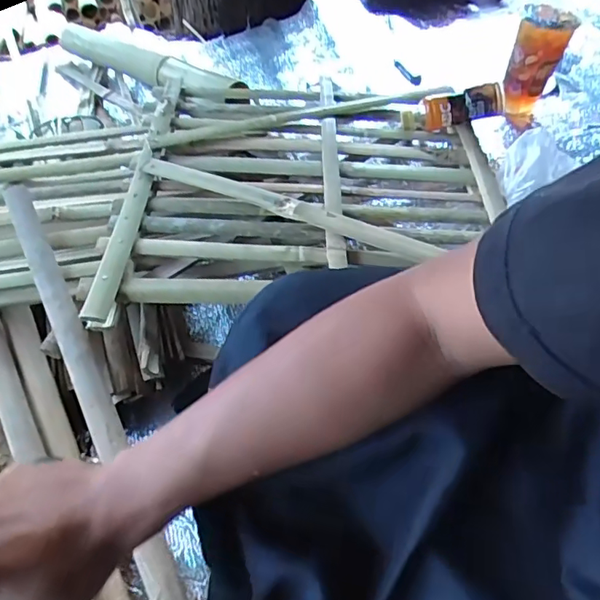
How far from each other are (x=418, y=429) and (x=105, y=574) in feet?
0.677

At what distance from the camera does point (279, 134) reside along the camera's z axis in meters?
0.773

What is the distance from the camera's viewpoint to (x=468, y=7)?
1051 mm

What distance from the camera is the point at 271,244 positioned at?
0.633 metres

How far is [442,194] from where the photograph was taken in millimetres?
717

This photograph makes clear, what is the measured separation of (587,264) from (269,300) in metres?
0.234

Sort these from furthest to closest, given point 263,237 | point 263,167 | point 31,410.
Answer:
point 263,167 > point 263,237 > point 31,410

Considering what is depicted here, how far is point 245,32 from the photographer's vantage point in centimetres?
105.6

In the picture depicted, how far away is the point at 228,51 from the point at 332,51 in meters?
0.208

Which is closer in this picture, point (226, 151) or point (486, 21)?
point (226, 151)

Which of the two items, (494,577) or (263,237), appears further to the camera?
(263,237)

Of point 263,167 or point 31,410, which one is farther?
point 263,167

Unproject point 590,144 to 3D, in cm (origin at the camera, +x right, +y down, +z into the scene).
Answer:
(43.8, -23.4, 79.9)

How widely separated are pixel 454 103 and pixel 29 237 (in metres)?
0.599

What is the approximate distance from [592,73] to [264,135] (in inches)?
24.31

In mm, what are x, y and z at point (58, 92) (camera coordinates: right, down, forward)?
(-515, -444, 1131)

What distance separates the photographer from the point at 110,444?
0.501 m

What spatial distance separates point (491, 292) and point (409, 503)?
0.491ft

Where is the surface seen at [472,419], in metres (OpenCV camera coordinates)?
(0.104, 0.072, 0.321)

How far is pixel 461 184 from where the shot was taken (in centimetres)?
72.8

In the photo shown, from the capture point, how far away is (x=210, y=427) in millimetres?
326

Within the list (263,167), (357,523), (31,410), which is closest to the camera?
(357,523)

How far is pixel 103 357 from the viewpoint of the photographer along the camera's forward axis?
56.3 cm
